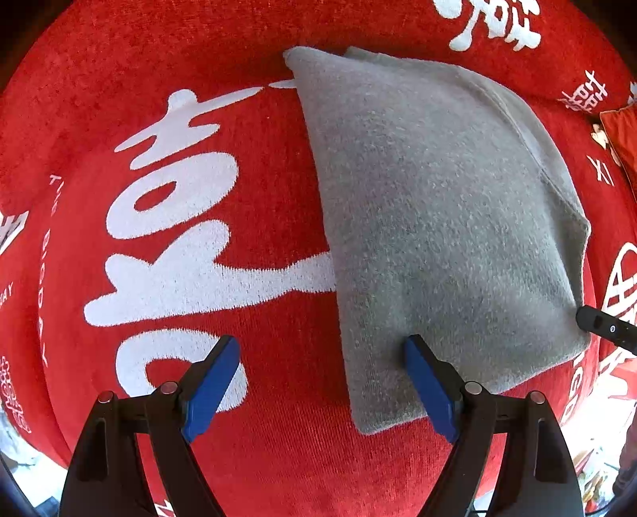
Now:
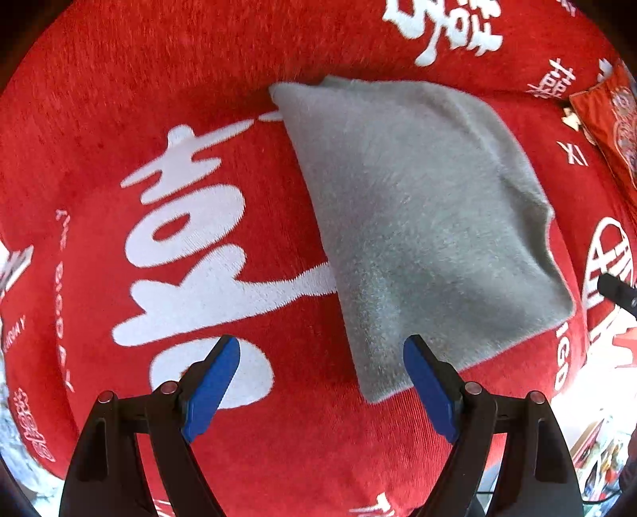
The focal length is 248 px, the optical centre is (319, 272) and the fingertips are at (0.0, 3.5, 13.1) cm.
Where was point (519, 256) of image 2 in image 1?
[554, 274]
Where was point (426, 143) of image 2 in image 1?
[464, 126]
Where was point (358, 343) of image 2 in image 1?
[357, 360]
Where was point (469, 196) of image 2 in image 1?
[510, 194]
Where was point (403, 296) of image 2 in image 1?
[419, 308]
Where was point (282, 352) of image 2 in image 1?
[261, 357]
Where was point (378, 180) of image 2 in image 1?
[406, 156]
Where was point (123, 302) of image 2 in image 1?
[97, 277]
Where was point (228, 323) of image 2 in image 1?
[201, 314]
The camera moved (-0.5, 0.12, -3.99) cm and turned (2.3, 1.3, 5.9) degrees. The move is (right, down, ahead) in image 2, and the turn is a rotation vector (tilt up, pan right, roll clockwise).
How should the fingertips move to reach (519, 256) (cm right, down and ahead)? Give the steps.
Match in image 1: (554, 274)
Lens distortion: too large to triangulate
Estimated depth ≈ 15.6 cm
Right of the camera ≈ 16.6 cm
Down from the camera ≈ -1.4 cm
From the fingertips = (right, down, depth) - fingertips = (16.6, -1.4, 15.6) - (0.0, 3.5, 13.1) = (16.6, -4.9, 2.5) cm
Between the fingers? no
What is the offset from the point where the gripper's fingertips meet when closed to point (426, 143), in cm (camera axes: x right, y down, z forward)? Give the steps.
Match in image 1: (464, 126)
Lens distortion: too large to triangulate
Estimated depth ≈ 18.2 cm
Right of the camera ≈ 9.4 cm
Down from the camera ≈ -11.4 cm
From the fingertips = (right, down, depth) - fingertips = (9.4, -11.4, 18.2) - (0.0, 3.5, 13.1) = (9.4, -14.9, 5.1) cm
Between the fingers? no
